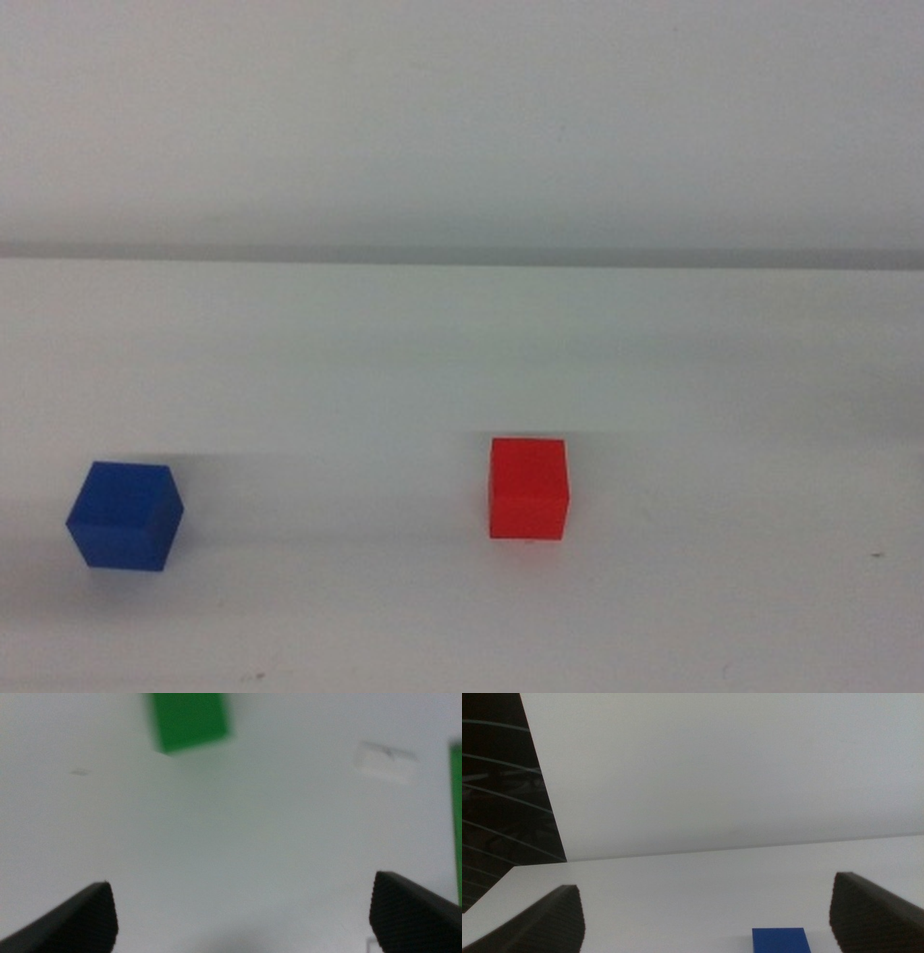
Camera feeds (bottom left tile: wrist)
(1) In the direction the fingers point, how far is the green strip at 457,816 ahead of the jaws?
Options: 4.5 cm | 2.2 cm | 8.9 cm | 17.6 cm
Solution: 17.6 cm
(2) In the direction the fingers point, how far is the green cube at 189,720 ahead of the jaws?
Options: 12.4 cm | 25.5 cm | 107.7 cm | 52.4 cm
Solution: 12.4 cm
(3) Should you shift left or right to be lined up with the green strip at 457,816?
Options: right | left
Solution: right
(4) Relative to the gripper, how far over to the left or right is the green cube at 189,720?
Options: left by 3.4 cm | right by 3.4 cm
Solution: left by 3.4 cm
